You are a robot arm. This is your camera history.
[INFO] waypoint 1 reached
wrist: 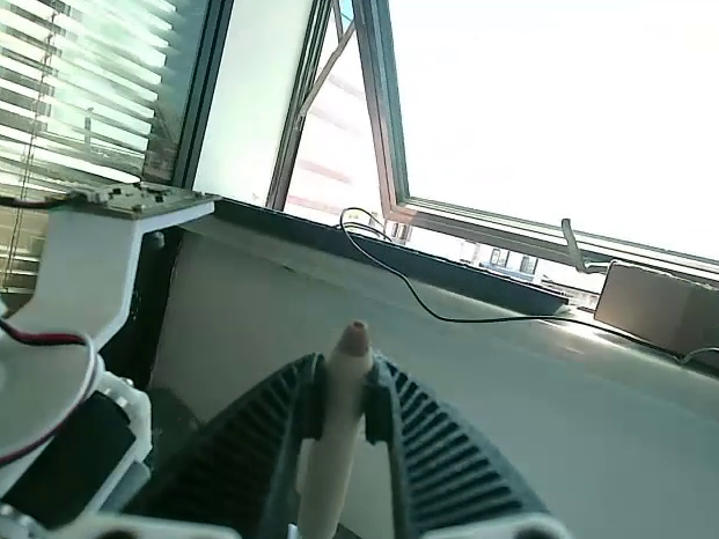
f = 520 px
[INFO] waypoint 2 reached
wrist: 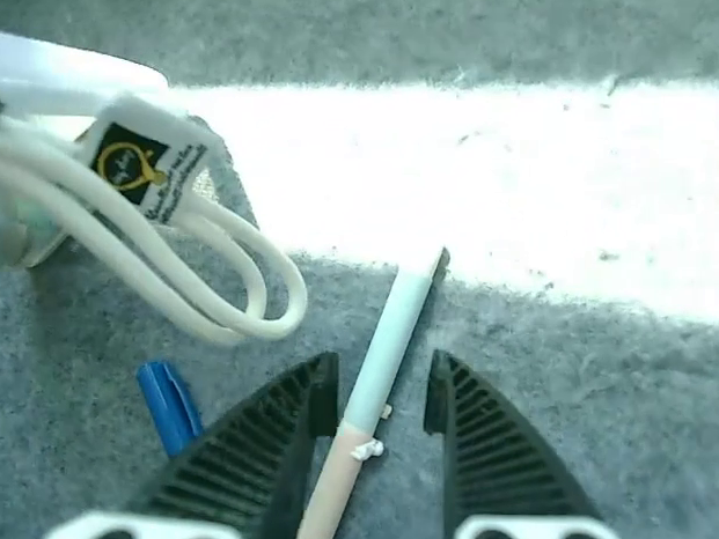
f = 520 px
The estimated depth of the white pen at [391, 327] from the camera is 182 mm.
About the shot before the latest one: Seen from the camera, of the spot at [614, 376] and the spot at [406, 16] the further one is the spot at [406, 16].
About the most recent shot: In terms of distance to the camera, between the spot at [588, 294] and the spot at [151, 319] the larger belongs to the spot at [151, 319].
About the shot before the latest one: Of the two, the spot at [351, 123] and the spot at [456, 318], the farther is the spot at [351, 123].
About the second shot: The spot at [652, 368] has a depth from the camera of 154 mm.
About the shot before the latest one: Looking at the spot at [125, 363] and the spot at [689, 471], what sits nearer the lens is the spot at [689, 471].
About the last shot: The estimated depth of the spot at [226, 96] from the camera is 241 mm.
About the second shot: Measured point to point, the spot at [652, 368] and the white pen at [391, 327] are 81 mm apart.
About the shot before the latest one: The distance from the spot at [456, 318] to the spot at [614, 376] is 124 mm.
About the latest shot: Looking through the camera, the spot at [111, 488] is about 228 mm away.
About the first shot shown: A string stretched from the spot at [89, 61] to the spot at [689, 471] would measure 725 mm.
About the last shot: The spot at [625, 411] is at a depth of 155 mm.
